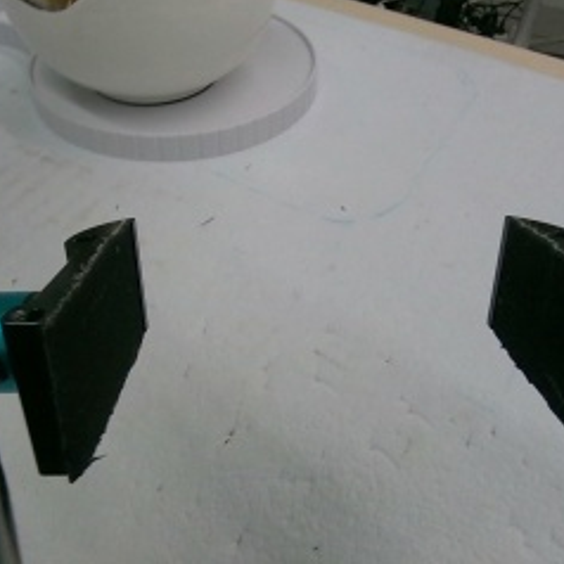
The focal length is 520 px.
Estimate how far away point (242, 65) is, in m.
0.30
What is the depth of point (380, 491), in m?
0.16
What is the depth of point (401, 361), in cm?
18.6
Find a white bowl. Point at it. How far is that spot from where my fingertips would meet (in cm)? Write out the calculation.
Where the fingertips would meet: at (317, 309), depth ~ 11.2 cm
White bowl: at (143, 48), depth ~ 22.5 cm
Ahead = object depth - fingertip depth = 22.5 - 11.2 = 11.3 cm
Right of the fingertips ~ -6.7 cm
Down from the fingertips ~ -10.8 cm
Distance = sqrt(ahead**2 + right**2 + down**2) = sqrt(11.3**2 + (-6.7)**2 + (-10.8)**2) = 17.0 cm
